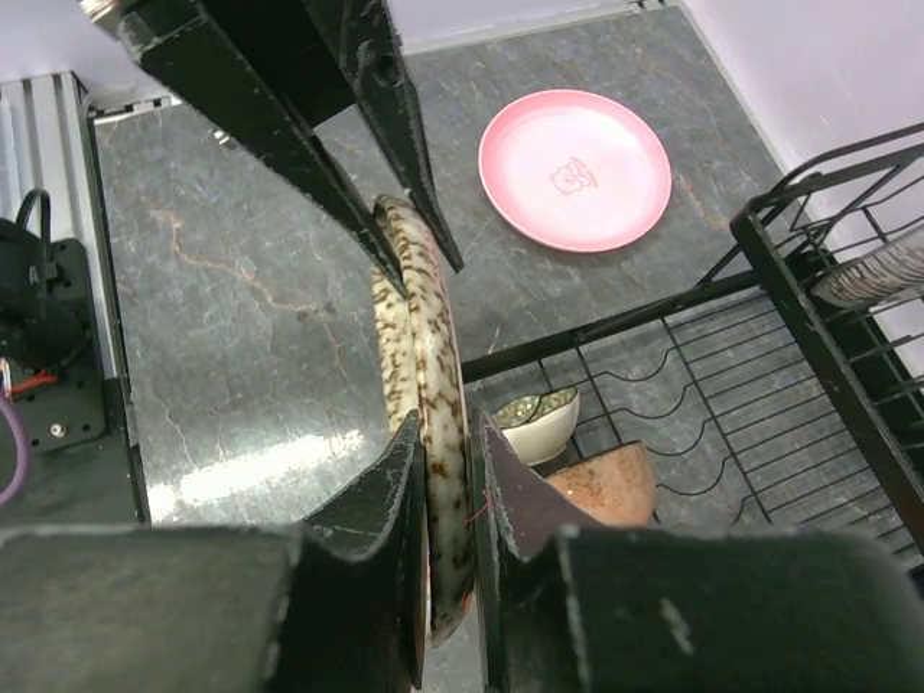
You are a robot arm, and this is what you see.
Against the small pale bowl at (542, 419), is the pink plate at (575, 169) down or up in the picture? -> up
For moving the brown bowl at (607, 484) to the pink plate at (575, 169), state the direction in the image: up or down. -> up
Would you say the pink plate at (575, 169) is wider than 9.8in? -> No
